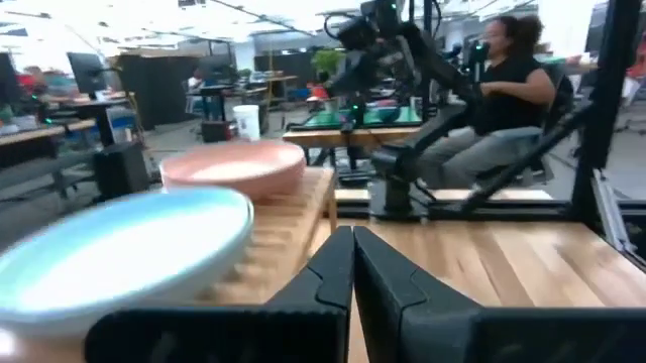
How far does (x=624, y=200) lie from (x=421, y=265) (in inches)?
19.75

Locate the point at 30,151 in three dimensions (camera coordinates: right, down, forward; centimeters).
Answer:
(-256.9, -28.1, 281.8)

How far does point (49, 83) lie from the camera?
3.434 m

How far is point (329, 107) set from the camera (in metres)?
2.196

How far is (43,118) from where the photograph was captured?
9.848 ft

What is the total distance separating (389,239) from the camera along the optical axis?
0.637 metres

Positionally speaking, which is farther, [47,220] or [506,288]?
[47,220]

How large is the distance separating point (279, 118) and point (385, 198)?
4.351m

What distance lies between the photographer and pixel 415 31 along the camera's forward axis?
1.953 feet

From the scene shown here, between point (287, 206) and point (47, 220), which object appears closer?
point (287, 206)

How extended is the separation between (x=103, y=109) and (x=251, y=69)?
196.9 centimetres

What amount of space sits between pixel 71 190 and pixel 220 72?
95.64 inches

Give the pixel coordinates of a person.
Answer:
(506,82)

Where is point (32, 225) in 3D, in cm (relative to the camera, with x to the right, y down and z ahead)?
(-252.7, 35.8, 279.1)

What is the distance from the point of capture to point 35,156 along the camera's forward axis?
9.425ft

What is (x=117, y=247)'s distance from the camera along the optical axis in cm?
29.6

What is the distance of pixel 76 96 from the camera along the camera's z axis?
3518 millimetres

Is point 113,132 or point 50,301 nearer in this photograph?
point 50,301
